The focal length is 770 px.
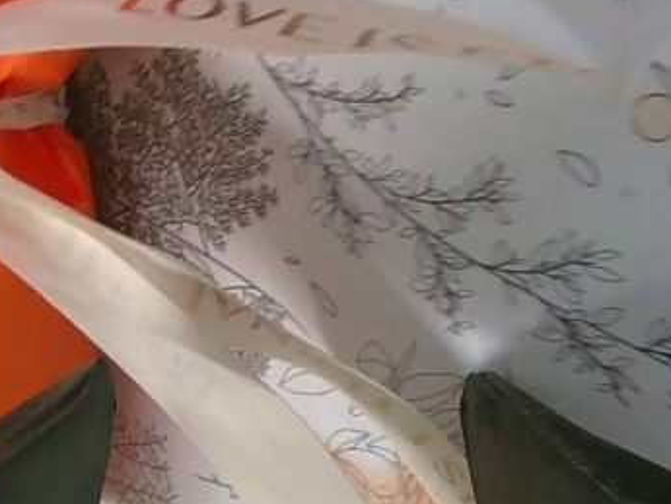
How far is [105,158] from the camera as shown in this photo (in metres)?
0.199

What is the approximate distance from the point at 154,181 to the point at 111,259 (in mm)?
45

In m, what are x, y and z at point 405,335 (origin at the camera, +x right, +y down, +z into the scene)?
(0.014, 0.017, 0.158)

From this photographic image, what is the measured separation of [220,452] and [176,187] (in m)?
0.064

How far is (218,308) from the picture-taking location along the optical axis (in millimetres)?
157

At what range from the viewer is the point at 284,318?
0.578 ft

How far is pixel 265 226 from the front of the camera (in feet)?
0.566

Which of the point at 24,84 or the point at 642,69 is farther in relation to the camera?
the point at 24,84

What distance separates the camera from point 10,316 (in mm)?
173

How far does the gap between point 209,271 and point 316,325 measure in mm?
33

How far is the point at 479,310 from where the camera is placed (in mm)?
146

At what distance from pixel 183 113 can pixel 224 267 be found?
0.037 metres

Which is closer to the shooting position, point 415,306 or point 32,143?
point 415,306

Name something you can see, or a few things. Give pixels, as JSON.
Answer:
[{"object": "slack ribbon", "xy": [232, 349]}]

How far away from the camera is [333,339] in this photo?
0.169 meters

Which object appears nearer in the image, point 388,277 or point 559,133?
point 559,133

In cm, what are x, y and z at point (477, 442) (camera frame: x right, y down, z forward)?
(2.6, 3.5, 14.1)

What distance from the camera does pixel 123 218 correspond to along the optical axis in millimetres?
201
